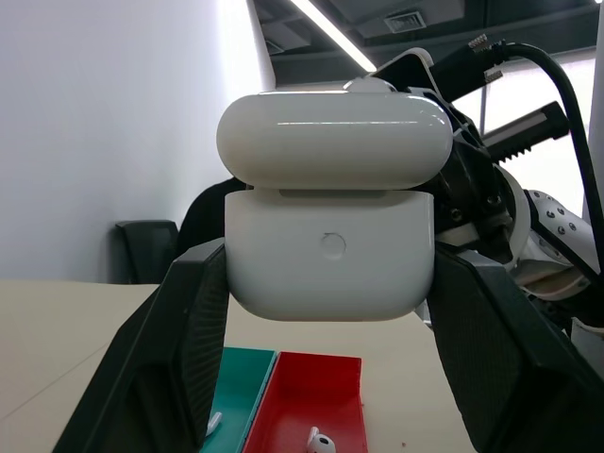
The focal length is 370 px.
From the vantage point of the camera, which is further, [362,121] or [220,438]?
[220,438]

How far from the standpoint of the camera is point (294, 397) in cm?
33.8

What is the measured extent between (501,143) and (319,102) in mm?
132

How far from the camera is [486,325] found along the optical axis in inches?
2.55

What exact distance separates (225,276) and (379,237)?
3.7 cm

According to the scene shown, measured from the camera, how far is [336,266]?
8.4 cm

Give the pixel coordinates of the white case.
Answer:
(330,226)

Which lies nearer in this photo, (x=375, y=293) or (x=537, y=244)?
(x=375, y=293)

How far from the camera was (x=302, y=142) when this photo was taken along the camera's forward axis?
7.5 cm

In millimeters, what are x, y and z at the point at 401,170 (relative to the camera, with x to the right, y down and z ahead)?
(21, -12, 78)

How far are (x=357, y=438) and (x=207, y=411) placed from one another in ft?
0.850

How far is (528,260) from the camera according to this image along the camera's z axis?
23.4 cm

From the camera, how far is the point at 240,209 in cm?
8.8

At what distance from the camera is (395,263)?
8.4 cm

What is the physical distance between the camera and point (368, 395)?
373 mm

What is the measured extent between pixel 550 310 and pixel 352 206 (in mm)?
269

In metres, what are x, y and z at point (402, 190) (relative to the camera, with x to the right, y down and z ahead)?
(0.023, -0.009, 0.086)
